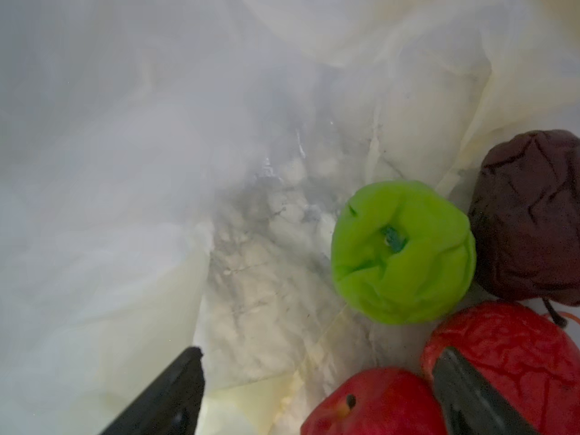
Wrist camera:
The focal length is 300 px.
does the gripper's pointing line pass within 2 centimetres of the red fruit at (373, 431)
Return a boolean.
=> False
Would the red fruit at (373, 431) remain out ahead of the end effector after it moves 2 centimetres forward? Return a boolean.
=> False
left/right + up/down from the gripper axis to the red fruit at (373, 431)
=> 2.2 centimetres right, 5.0 centimetres down
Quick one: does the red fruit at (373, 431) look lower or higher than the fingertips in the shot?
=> Lower
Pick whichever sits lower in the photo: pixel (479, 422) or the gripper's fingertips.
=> Pixel (479, 422)
